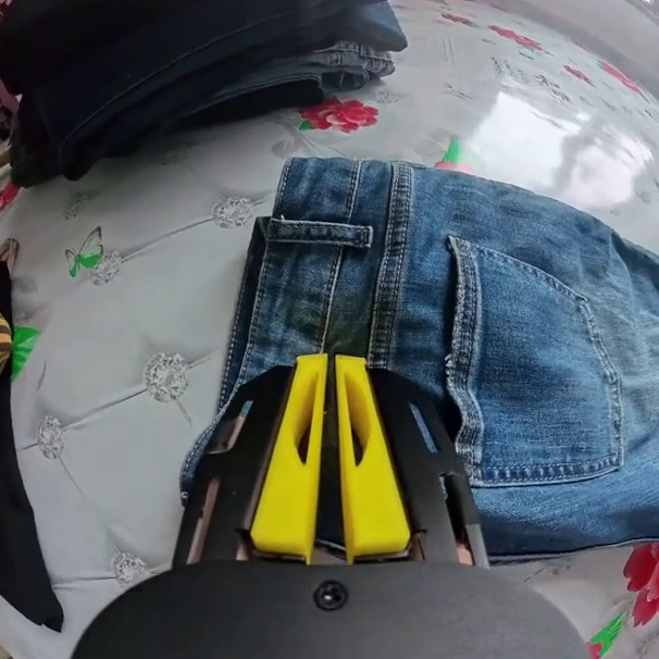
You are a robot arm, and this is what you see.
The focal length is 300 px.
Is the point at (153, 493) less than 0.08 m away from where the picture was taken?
no
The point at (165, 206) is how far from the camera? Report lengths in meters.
0.245 m
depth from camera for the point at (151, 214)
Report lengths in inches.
9.5 in
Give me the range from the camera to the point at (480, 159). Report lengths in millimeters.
272 mm
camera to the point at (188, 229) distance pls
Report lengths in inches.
9.2 in
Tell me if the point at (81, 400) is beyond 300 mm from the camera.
no
